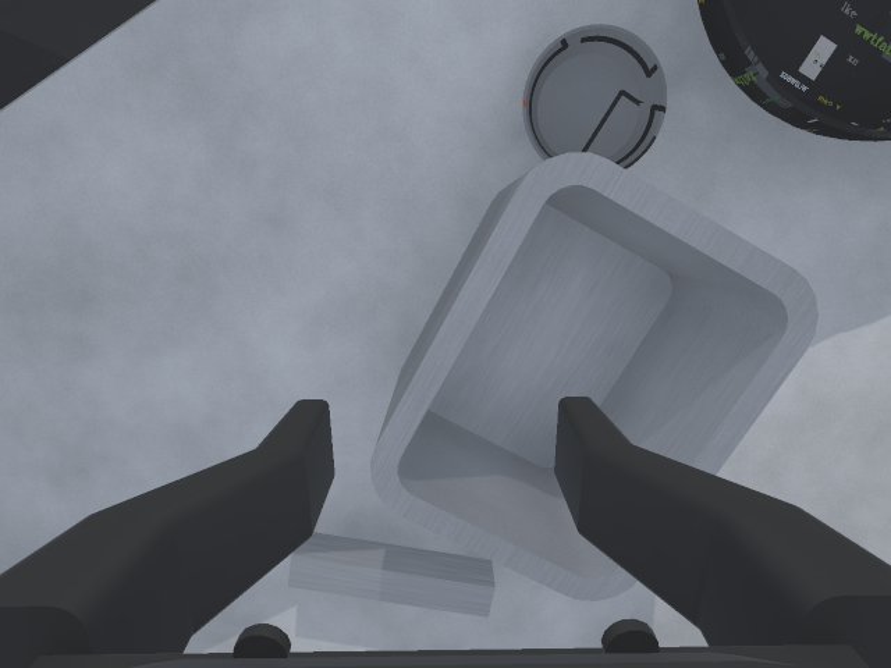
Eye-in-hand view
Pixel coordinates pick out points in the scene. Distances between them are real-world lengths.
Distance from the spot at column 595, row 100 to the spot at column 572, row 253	5.9 centimetres
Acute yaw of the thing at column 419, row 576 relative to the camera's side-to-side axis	10°
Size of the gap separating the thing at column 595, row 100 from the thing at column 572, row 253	0.4 centimetres
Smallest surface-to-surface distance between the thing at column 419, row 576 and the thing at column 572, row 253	5.0 centimetres
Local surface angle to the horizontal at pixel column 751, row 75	88°
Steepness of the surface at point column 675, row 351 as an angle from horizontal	90°
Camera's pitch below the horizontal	77°
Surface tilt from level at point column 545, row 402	0°
